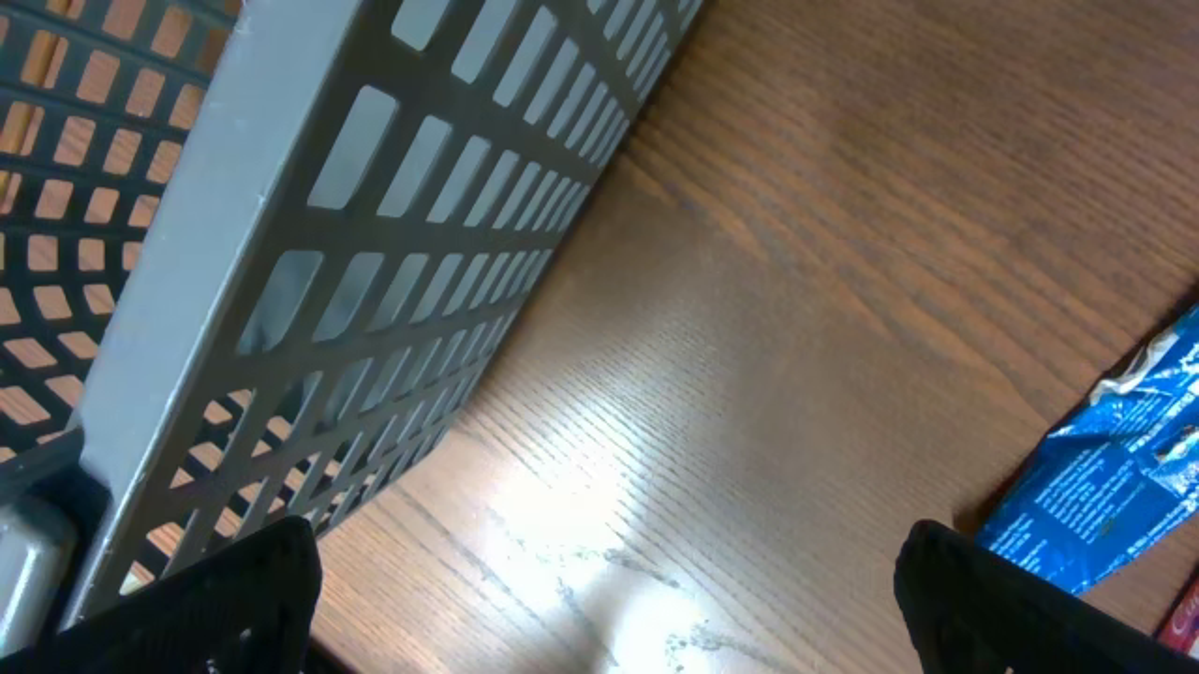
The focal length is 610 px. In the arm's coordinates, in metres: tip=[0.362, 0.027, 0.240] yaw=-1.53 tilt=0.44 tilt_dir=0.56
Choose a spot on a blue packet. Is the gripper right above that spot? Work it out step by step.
Blue packet: at (1106, 493)
Where the gripper would land: (706, 367)
Error right in the image ≈ 0.184 m
Error up in the image ≈ -0.048 m
Image right, in the arm's axes = (cos(yaw), sin(yaw)) = (cos(-1.53), sin(-1.53)) = (0.041, -0.999)
Image up, in the arm's axes = (-sin(yaw), cos(yaw)) = (0.999, 0.041)
Move = error right * image right + error up * image up = 0.184 * (0.041, -0.999) + (-0.048) * (0.999, 0.041) = (-0.040, -0.186) m
New position = tip + move = (0.362, 0.027) + (-0.040, -0.186) = (0.322, -0.159) m
Length of the move = sqrt((-0.040)^2 + (-0.186)^2) = 0.190 m
Lined up (within 0.02 m)? 0.190 >= 0.02, so no
